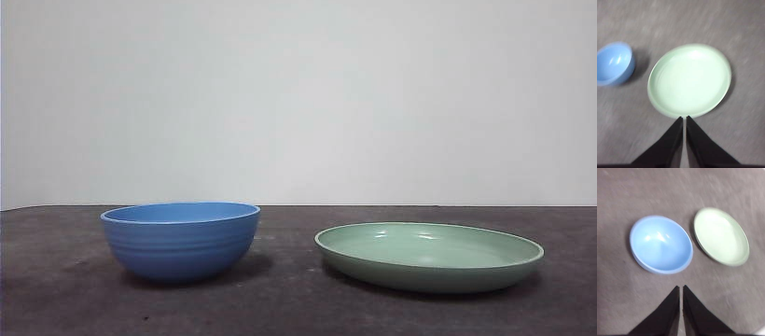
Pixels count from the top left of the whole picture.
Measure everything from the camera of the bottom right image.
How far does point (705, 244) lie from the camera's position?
0.46m

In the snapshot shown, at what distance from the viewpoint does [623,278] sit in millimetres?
317

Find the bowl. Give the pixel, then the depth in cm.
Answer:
[661,244], 38.3 cm

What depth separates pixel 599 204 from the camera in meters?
0.37

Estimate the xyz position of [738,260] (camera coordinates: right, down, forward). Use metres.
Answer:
(0.171, 0.025, 0.474)

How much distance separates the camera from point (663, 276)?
35.9 cm

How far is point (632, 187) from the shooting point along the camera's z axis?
1.439ft

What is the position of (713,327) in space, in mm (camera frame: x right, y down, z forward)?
(15, 33, 70)

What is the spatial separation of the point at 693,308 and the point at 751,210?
0.70 metres

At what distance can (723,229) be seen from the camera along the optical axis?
1.739ft

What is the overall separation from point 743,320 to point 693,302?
0.37 m

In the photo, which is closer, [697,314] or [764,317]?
[697,314]

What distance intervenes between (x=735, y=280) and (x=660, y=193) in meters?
0.34

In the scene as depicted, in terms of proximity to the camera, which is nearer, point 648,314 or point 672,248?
point 648,314

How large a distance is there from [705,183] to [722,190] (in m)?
0.08

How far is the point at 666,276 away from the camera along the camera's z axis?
1.188ft

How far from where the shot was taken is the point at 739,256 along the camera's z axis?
48.8 cm

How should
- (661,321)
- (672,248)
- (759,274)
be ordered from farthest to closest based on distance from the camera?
(759,274), (672,248), (661,321)
